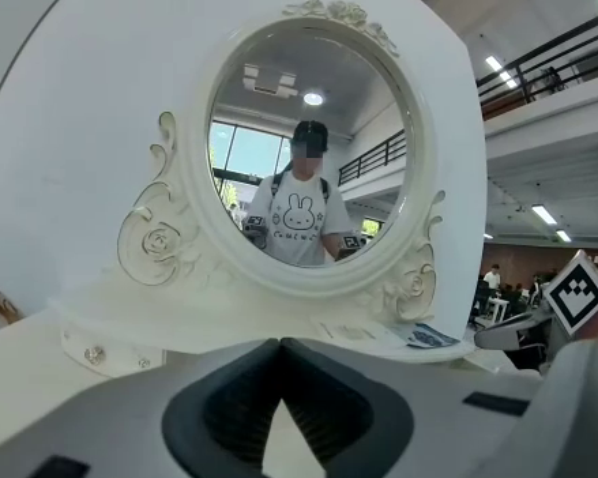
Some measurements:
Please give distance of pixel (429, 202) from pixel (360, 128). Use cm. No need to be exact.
22 centimetres
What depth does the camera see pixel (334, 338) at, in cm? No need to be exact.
31 centimetres
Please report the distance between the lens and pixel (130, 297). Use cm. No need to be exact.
27 centimetres
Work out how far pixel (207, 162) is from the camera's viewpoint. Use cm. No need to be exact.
31 centimetres
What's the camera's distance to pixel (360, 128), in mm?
428 millimetres
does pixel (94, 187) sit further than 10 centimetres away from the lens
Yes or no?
yes
